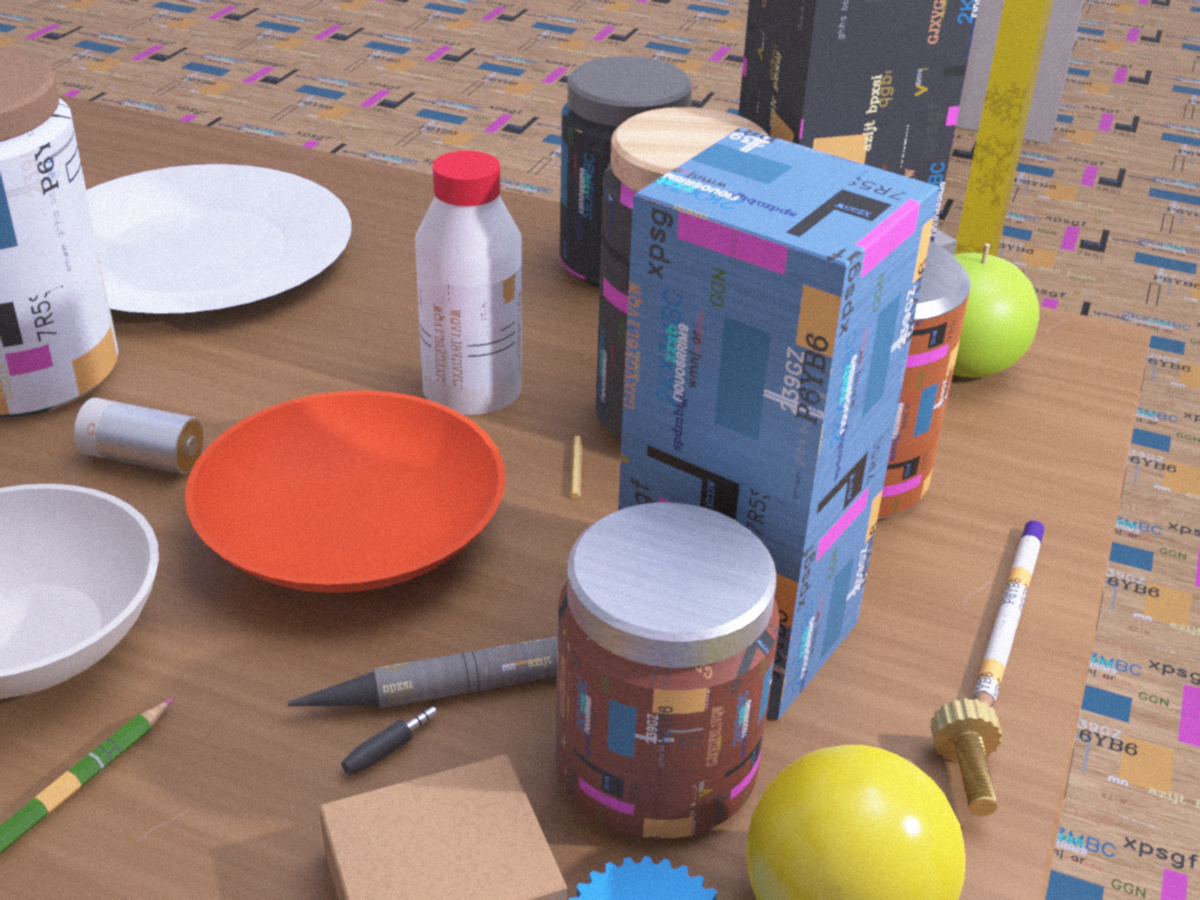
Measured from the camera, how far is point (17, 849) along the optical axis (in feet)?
1.564

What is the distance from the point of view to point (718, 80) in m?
3.503

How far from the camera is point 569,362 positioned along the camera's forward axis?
727 mm

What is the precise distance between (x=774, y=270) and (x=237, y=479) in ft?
0.940

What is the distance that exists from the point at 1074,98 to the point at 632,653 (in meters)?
3.377

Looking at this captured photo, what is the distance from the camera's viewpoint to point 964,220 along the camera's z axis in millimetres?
2518

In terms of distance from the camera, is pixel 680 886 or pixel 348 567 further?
pixel 348 567

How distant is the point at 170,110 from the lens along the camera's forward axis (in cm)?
326.0

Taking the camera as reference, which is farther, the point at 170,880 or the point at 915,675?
the point at 915,675

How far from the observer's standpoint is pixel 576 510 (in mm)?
631

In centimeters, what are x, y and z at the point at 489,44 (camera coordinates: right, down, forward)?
(-28.1, -103.3, 364.9)

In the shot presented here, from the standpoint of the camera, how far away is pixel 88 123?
941mm

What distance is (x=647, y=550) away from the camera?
0.461 meters

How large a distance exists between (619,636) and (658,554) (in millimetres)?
36

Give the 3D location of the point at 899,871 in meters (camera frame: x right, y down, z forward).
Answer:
(0.086, 0.121, 0.412)

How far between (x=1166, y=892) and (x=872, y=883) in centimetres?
138.2

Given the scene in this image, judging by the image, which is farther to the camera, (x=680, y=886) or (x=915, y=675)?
(x=915, y=675)

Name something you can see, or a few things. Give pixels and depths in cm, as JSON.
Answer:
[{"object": "box", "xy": [774, 363], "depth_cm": 45.2}, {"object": "jar", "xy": [664, 668], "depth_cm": 44.0}]
